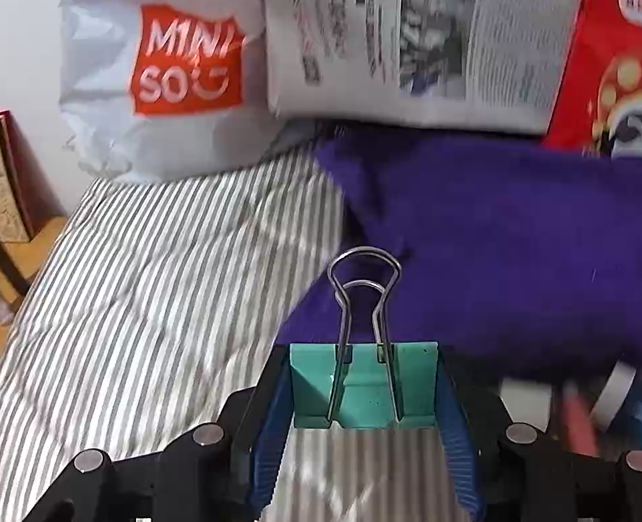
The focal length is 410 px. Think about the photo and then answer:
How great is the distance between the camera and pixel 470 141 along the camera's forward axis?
1.067 ft

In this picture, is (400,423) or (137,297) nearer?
(400,423)

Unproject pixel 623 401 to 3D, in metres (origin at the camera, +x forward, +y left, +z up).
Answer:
(0.168, -0.161, -0.078)

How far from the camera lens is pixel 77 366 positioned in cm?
22.8

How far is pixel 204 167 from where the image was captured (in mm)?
342

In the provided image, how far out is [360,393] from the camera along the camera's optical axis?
0.109 m

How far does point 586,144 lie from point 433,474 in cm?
33.1

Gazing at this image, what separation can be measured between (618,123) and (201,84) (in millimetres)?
371

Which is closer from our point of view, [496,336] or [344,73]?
[496,336]

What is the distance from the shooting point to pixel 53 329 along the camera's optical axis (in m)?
0.248

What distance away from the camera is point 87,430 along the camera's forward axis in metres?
0.200

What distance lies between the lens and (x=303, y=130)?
371mm

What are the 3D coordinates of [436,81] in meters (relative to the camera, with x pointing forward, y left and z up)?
(0.296, -0.089, 0.143)

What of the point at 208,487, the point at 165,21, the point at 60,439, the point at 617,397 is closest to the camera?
the point at 208,487

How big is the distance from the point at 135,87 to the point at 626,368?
375mm

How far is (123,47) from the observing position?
25.6 centimetres

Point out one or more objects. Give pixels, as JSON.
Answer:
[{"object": "white plastic bag", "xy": [157, 9]}]

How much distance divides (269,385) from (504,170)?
311 mm
